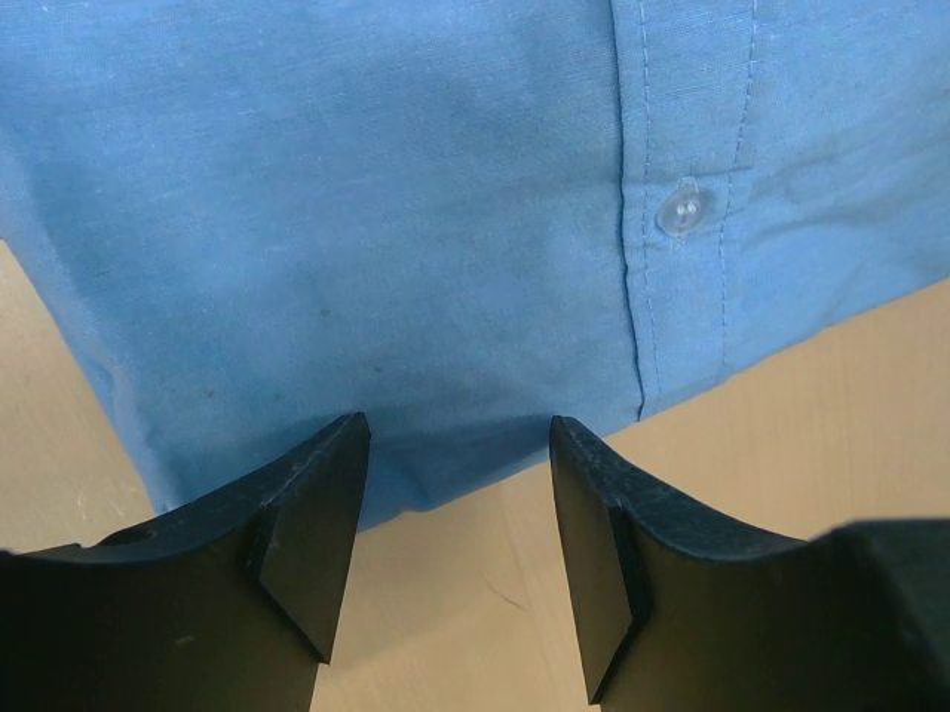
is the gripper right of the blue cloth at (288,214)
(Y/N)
Y
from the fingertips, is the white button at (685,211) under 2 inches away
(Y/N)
N
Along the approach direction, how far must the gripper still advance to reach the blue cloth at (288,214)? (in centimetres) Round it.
2 centimetres from the fingertips.
